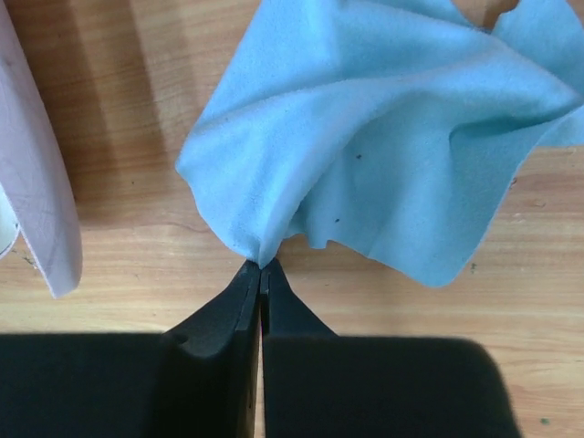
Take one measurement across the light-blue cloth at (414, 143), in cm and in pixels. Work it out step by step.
True size ≈ 11.5 cm
Endpoints: (185, 143), (583, 143)
Size in the image = 583 − 185 = 398 px
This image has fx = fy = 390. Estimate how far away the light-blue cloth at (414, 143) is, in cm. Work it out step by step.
Depth = focal length × true size / size in the image = 390 × 11.5 / 398 = 11.3 cm
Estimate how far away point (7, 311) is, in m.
0.204
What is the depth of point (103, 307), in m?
0.185
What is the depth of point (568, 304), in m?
0.133
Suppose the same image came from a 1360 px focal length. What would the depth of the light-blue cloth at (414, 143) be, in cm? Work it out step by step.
Depth = focal length × true size / size in the image = 1360 × 11.5 / 398 = 39.3 cm
